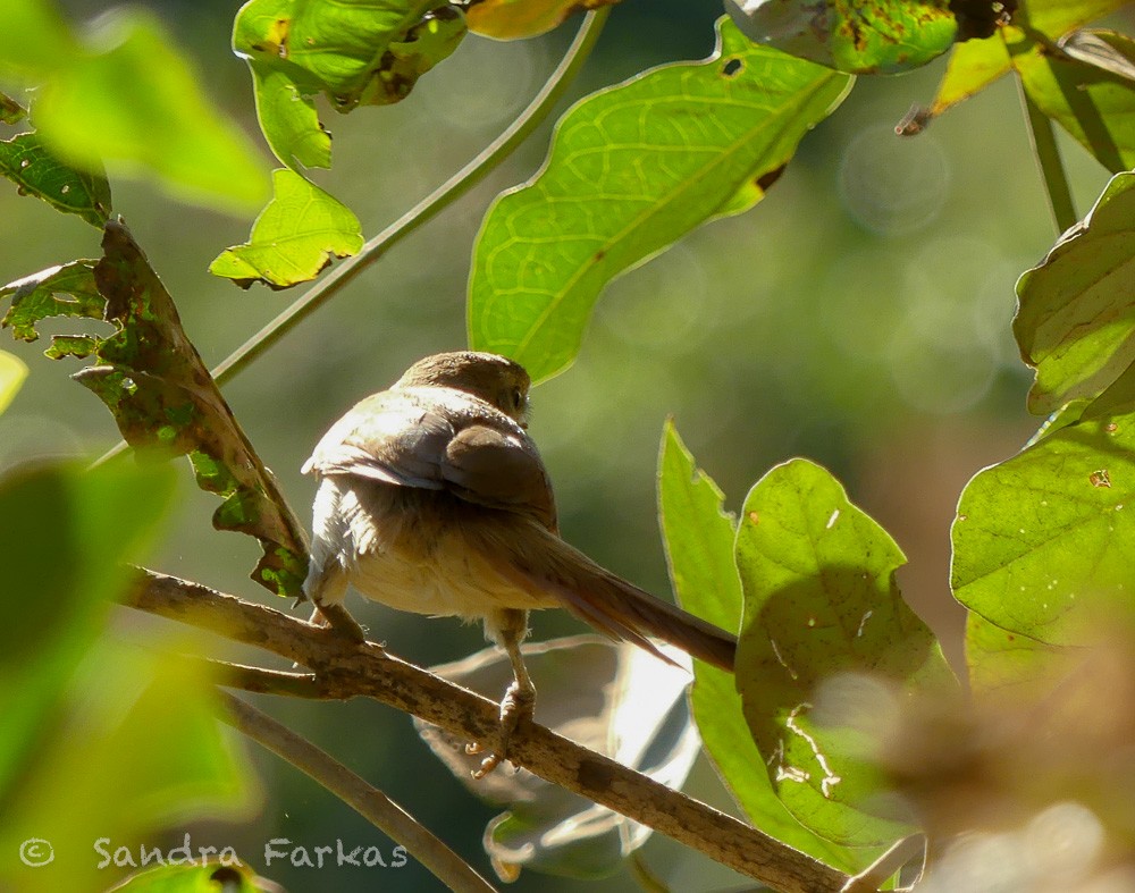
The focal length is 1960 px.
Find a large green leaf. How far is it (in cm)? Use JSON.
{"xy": [723, 609], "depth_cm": 41.6}
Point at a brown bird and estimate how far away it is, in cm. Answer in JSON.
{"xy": [467, 521], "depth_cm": 46.3}
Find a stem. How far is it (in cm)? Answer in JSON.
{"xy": [417, 210], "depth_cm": 39.4}
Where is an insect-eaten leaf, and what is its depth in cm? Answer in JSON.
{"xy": [827, 650], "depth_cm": 34.8}
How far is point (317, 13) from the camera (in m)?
0.366
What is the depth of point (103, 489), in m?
0.196
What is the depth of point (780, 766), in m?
0.352
